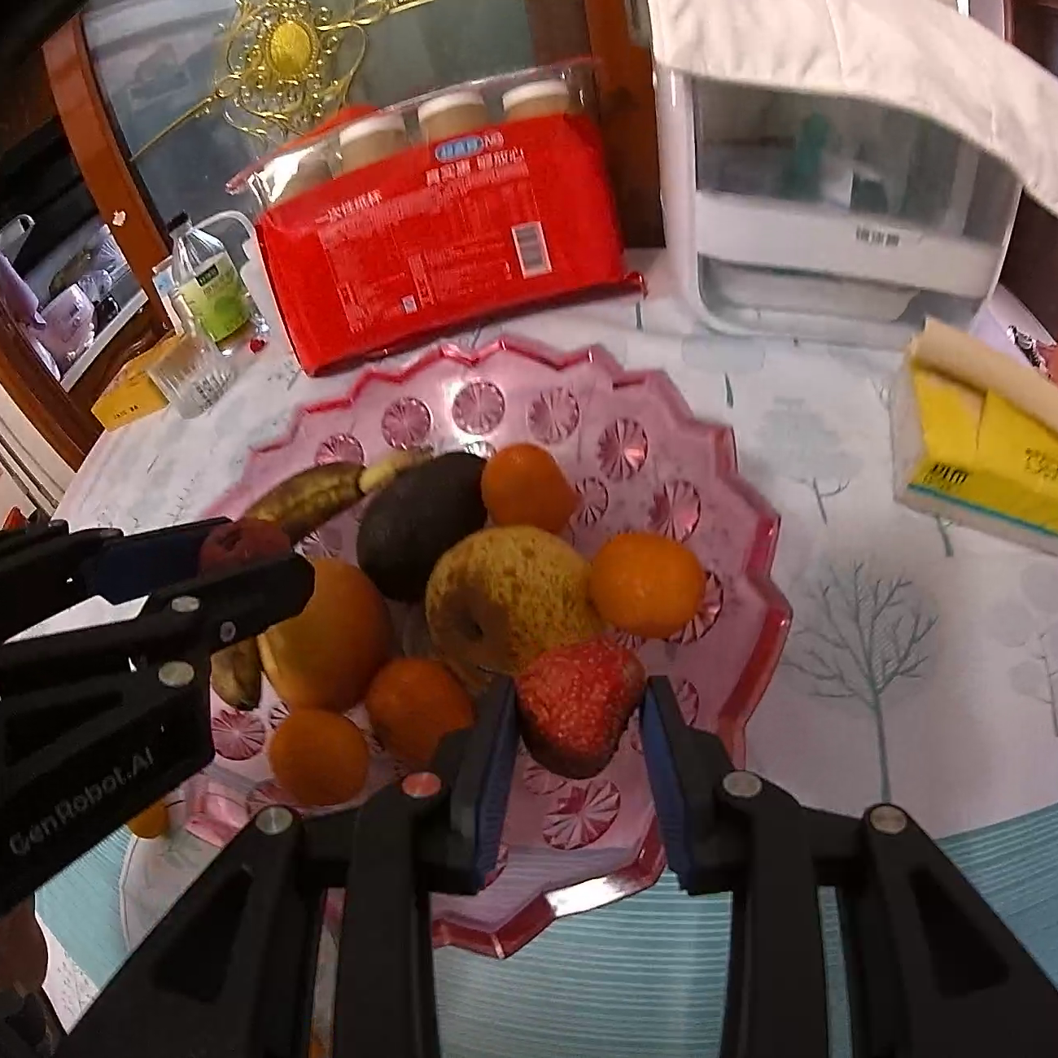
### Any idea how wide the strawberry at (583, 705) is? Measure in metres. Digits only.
0.027

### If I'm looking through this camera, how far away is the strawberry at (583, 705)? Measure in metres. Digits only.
0.101

